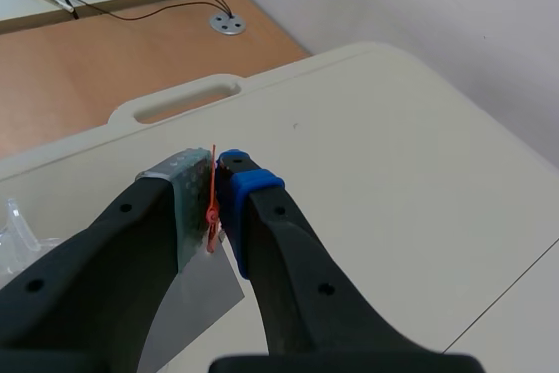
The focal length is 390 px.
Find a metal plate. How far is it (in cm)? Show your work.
Location: (231, 26)
Opposite edges: (209, 21), (245, 26)
Size in pixels = √((245 - 209)² + (26 - 21)²) = 36 px
Physical size ≈ 7.2 cm
Distance = focal length · physical size / size in pixels = 390 · 7.2 / 36 = 78.0 cm
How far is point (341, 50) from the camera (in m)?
0.425
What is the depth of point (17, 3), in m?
0.713
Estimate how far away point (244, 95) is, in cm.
35.7
